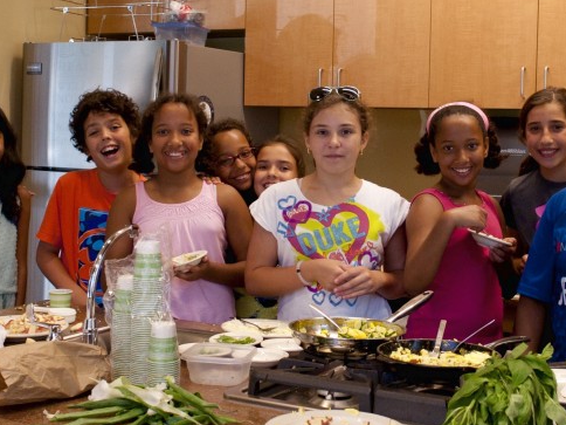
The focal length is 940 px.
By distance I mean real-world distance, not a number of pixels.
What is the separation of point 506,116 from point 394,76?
0.52 m

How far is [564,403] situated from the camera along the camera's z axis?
4.39 ft

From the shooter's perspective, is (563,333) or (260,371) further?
(563,333)

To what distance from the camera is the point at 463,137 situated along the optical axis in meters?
2.37

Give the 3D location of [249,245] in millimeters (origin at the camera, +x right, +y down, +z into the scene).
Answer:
(-88, 86, 2470)

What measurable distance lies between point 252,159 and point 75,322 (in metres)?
1.02

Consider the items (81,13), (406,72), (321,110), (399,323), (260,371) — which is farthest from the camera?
(81,13)

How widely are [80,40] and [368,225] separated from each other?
2.91m

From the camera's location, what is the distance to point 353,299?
2312mm

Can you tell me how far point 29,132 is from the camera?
4.41 meters

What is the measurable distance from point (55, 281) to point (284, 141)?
833mm

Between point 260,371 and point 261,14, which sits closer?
point 260,371

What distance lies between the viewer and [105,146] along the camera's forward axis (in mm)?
2882

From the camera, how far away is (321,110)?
2420 mm

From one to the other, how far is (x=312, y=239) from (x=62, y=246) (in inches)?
38.7

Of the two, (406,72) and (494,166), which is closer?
(494,166)

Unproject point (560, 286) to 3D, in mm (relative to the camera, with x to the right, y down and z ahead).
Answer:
(612, 162, 2060)

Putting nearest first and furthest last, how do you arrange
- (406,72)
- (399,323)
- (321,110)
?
(399,323)
(321,110)
(406,72)

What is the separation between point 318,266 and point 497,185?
203 centimetres

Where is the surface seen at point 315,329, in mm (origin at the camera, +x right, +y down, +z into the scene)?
(62, 225, 1811)

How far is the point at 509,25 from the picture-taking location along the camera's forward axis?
12.6ft

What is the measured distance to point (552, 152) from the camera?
100 inches

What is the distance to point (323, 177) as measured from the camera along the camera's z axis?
2.40m
